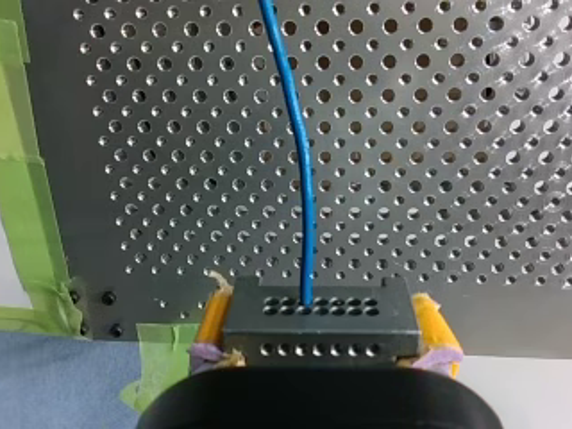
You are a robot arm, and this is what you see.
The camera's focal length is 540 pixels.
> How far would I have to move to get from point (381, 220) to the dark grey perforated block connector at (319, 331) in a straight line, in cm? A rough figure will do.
27 cm
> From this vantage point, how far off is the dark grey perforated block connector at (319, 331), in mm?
109 mm
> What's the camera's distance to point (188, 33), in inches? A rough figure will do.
13 in
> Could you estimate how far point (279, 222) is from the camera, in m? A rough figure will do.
0.38 m
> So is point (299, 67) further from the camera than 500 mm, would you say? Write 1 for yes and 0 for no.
0
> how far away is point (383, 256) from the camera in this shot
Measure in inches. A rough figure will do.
15 in
